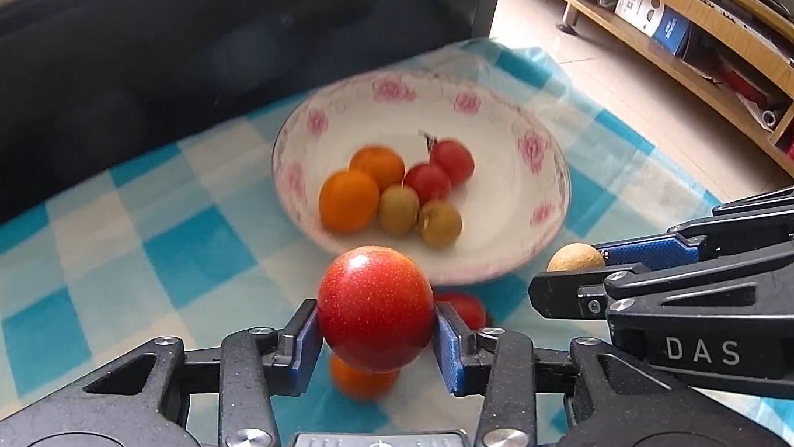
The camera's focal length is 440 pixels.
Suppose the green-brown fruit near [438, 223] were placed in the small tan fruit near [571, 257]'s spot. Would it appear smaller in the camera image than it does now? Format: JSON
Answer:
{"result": "no"}
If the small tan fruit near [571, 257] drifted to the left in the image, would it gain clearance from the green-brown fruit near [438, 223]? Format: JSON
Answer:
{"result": "no"}
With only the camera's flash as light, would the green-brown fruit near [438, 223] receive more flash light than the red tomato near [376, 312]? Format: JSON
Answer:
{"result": "no"}
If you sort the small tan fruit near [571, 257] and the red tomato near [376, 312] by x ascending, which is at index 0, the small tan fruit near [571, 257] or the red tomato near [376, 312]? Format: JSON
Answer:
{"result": "the red tomato"}
